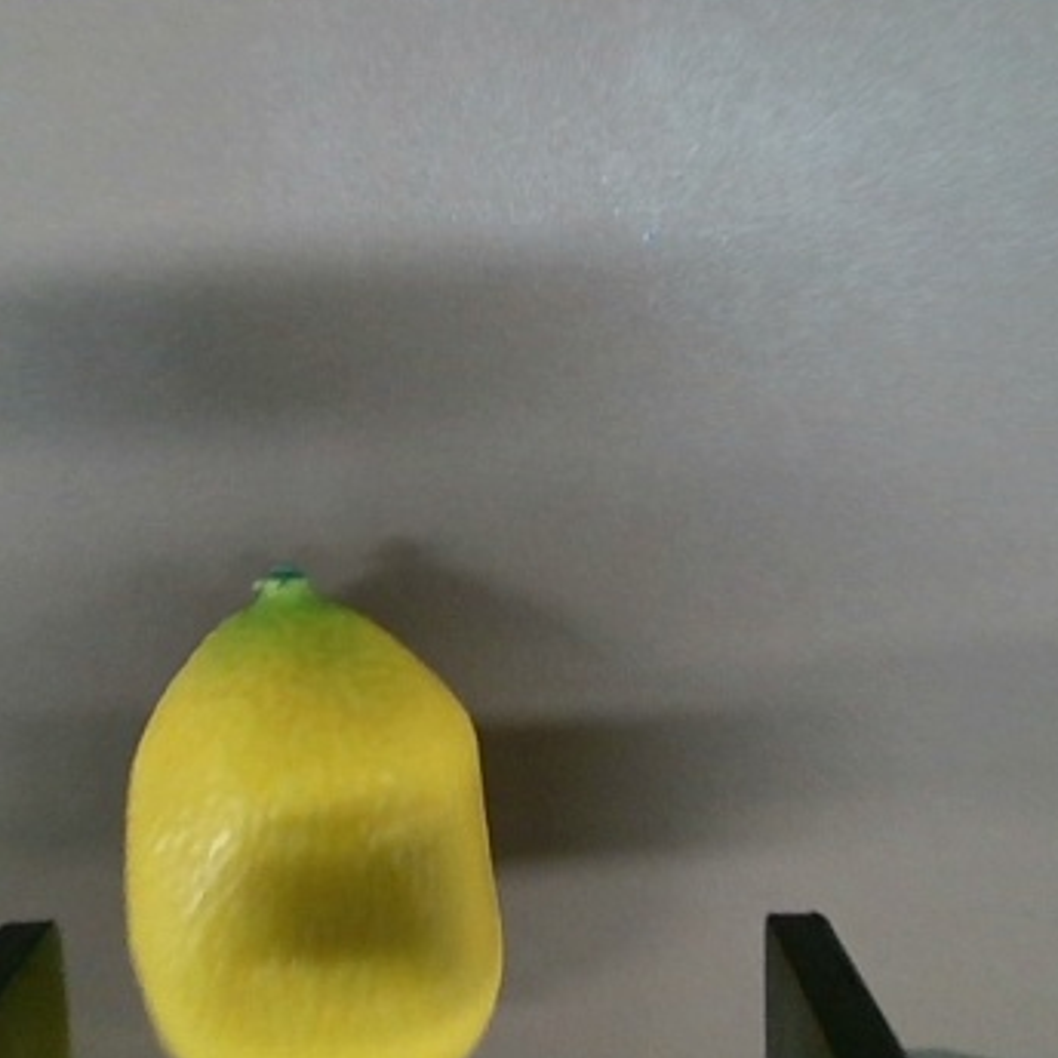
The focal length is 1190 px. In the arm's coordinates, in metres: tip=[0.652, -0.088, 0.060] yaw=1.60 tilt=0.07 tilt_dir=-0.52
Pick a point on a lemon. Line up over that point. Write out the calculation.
Lemon: at (315, 865)
Going straight down, the gripper lands at: (431, 859)
Gap right in the image ≈ -0.017 m
Gap up in the image ≈ 0.002 m
Image right, in the arm's axes = (cos(yaw), sin(yaw)) = (cos(1.60), sin(1.60)) = (-0.029, 1.000)
Image up, in the arm's axes = (-sin(yaw), cos(yaw)) = (-1.000, -0.029)
Move = gap right · image right + gap up · image up = -0.017 · (-0.029, 1.000) + 0.002 · (-1.000, -0.029) = (-0.002, -0.017) m
Goal = tip + move = (0.652, -0.088) + (-0.002, -0.017) = (0.650, -0.105) m
Length of the move = √((-0.002)² + (-0.017)²) = 0.017 m
Lined up to begin with (within 0.02 m)? 0.017 < 0.02, so yes
